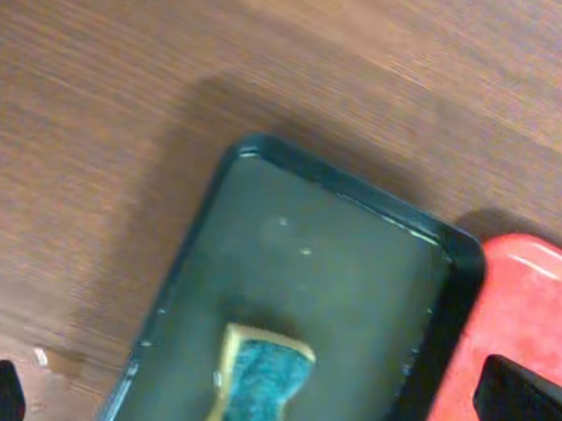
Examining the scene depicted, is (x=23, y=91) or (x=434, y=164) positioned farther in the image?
(x=434, y=164)

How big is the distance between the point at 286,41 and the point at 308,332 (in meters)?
0.203

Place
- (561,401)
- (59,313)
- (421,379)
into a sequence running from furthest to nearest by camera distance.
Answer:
(421,379) > (59,313) > (561,401)

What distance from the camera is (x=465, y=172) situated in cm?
35.1

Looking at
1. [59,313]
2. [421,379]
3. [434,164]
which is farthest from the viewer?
[434,164]

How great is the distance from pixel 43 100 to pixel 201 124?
10.4 cm

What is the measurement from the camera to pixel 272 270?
313 millimetres

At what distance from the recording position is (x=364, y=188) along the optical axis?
29.9 cm

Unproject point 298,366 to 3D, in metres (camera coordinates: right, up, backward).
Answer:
(0.010, -0.096, -0.284)

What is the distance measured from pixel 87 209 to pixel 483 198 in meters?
0.283

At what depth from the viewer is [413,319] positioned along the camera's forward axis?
331 mm

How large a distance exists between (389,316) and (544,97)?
20.9cm

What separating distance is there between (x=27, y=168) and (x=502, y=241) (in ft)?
1.076

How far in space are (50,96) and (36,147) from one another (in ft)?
0.115

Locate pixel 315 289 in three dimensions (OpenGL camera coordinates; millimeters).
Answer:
(23, -54, -318)

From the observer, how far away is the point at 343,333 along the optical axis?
1.052 feet

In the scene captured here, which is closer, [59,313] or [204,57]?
[59,313]

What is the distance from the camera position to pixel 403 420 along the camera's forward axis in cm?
30.9

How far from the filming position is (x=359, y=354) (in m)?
0.322

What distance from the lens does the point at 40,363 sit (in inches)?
11.16

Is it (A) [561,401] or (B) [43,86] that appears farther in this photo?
(B) [43,86]

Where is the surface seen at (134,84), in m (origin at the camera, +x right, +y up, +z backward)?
(-0.098, 0.084, -0.305)

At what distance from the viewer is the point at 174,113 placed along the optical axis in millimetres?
310
